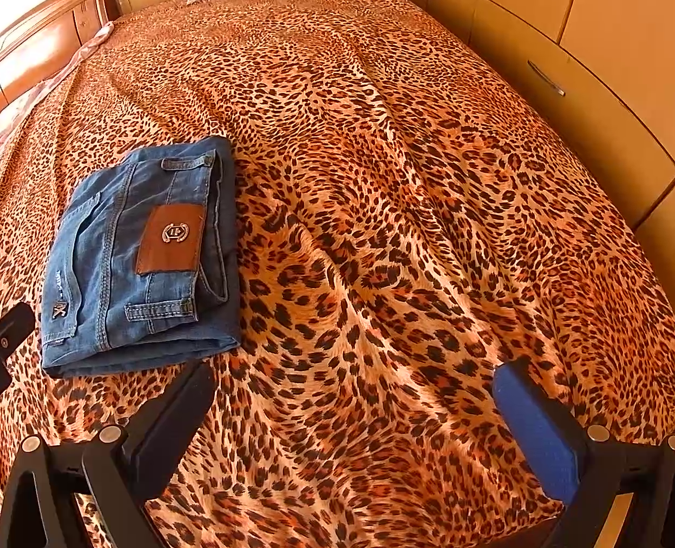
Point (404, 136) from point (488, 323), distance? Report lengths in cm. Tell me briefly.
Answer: roughly 23.3 centimeters
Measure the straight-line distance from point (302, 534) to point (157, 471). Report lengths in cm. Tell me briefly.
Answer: approx 16.4 centimeters
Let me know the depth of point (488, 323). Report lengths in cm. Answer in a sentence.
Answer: It's 22.8 centimeters away.
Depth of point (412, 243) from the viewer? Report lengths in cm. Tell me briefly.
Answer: Approximately 27.2 centimeters.
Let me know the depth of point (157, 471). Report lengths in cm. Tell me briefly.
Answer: Approximately 6.8 centimeters.
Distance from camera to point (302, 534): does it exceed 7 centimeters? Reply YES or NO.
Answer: YES
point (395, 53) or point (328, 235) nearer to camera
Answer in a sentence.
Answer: Pretty sure it's point (328, 235).
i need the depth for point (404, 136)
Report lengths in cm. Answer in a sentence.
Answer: The depth is 35.2 centimeters.
